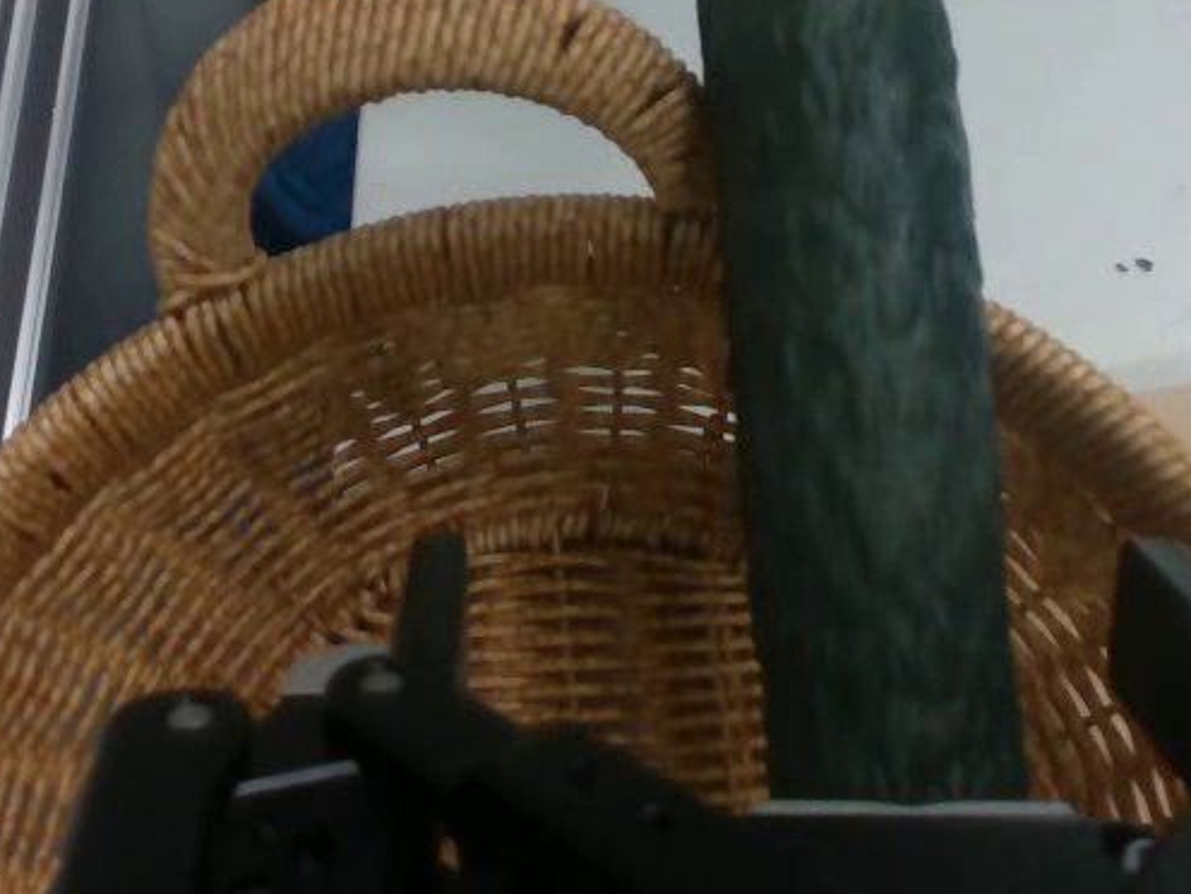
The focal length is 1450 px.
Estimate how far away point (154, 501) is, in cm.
29.0
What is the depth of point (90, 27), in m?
0.56
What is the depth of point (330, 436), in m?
0.30
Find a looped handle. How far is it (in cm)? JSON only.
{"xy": [402, 15], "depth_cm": 23.1}
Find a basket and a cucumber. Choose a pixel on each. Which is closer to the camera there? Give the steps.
Basket: at (61, 582), depth: about 28.3 cm
Cucumber: at (844, 294), depth: about 20.1 cm
Comparison: 20.1 < 28.3
Answer: cucumber
